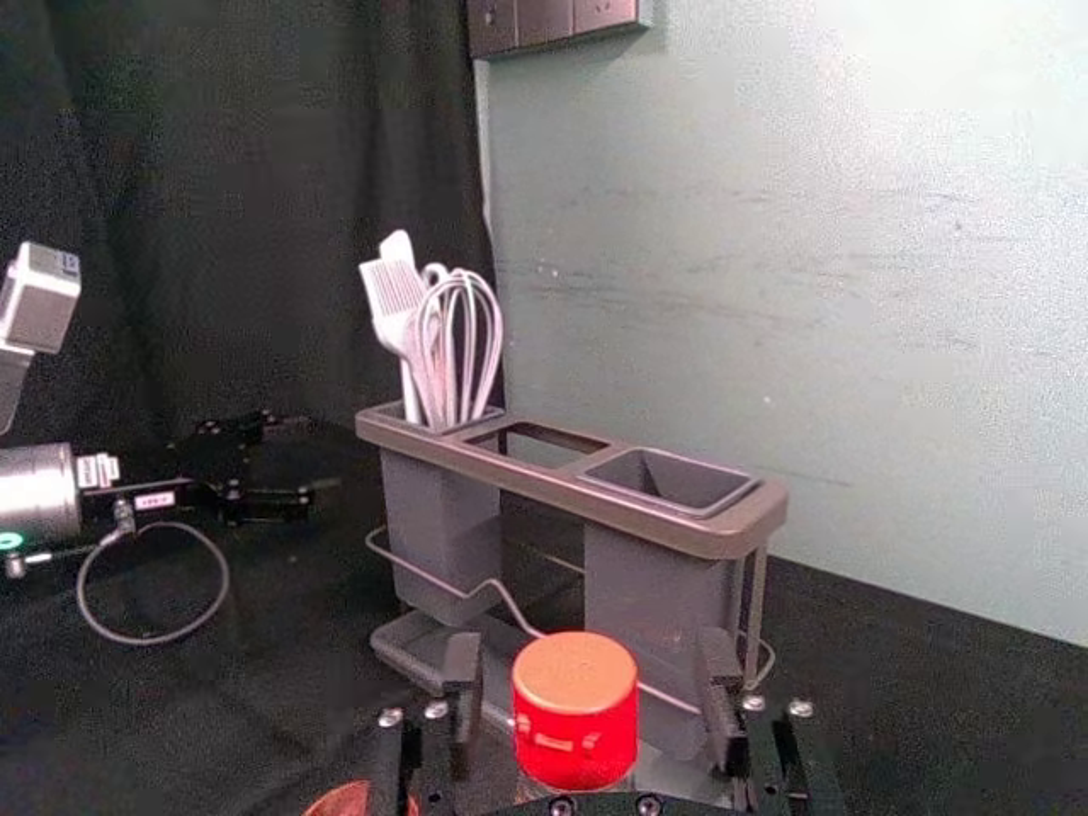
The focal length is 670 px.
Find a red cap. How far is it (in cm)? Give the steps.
Pixel: (573, 704)
Edges: (514, 711), (638, 711)
Span in pixels = 638 - 514 = 124 px
Real span ≈ 2.8 cm
Depth = focal length * real span / span in pixels = 670 * 2.8 / 124 = 15.1 cm
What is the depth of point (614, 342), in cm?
93.0
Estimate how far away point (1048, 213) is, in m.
0.608
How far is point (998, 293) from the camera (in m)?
0.646
